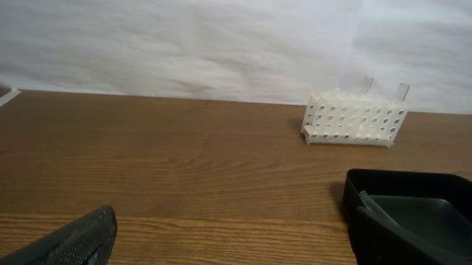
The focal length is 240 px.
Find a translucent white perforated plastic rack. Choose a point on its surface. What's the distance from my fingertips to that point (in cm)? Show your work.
Where the fingertips would meet: at (231, 221), depth ~ 9.7 cm
Translucent white perforated plastic rack: at (349, 118), depth ~ 45.5 cm
Ahead = object depth - fingertip depth = 45.5 - 9.7 = 35.8 cm
Right of the fingertips ~ 22.6 cm
Down from the fingertips ~ -6.4 cm
Distance = sqrt(ahead**2 + right**2 + down**2) = sqrt(35.8**2 + 22.6**2 + (-6.4)**2) = 42.8 cm
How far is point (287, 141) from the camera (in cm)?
48.0
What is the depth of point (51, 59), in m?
0.58
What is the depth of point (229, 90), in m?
0.62
